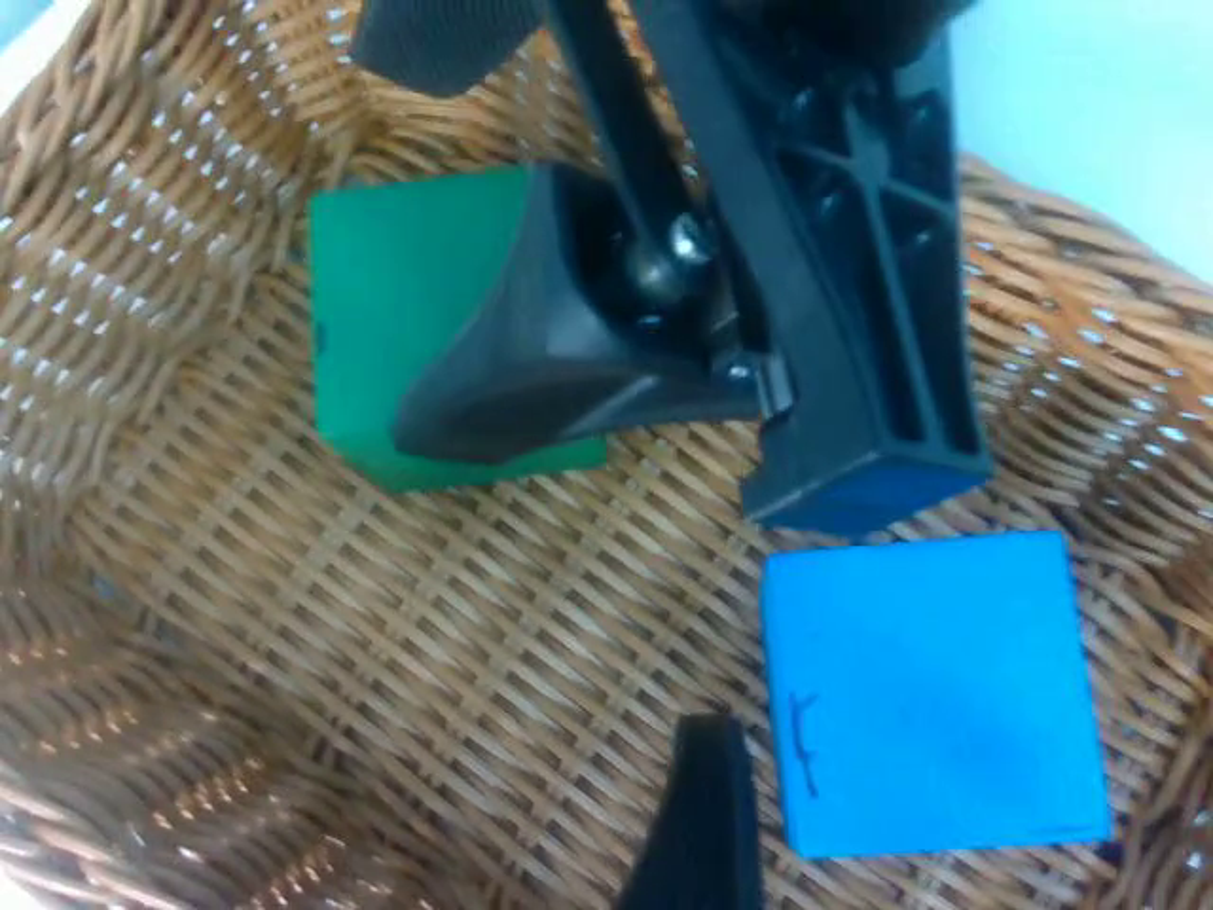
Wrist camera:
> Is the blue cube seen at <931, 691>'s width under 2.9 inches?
yes
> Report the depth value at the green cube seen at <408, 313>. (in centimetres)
21.7
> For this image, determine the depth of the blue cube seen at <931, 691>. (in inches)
7.5
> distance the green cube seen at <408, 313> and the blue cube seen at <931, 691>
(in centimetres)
11.4
